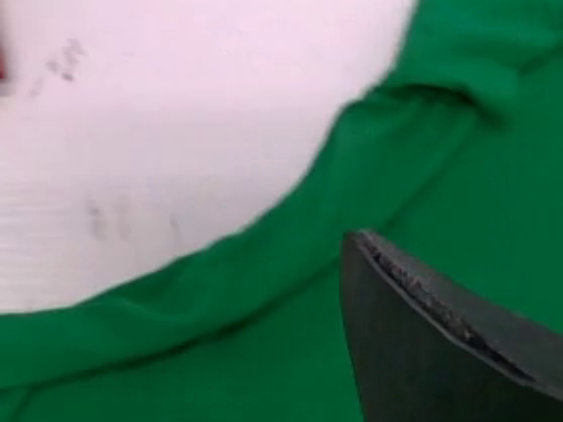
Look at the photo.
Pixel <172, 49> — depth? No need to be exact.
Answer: 41 centimeters or so.
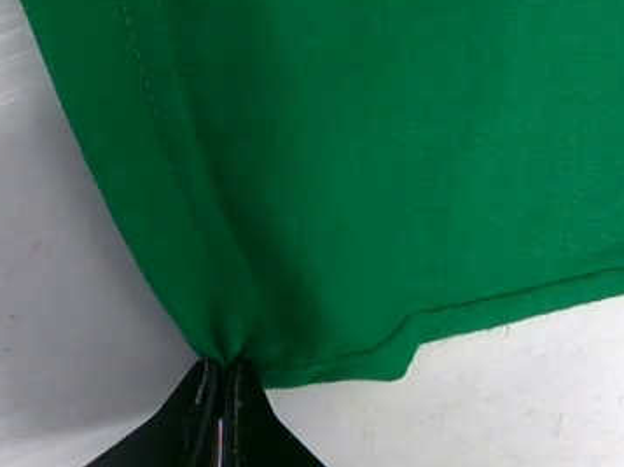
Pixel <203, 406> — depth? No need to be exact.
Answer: 11 centimeters or so.
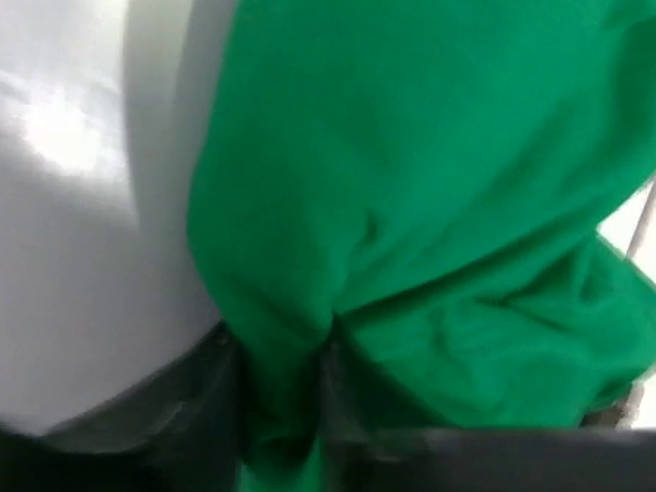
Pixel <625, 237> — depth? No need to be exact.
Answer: 32 centimeters or so.
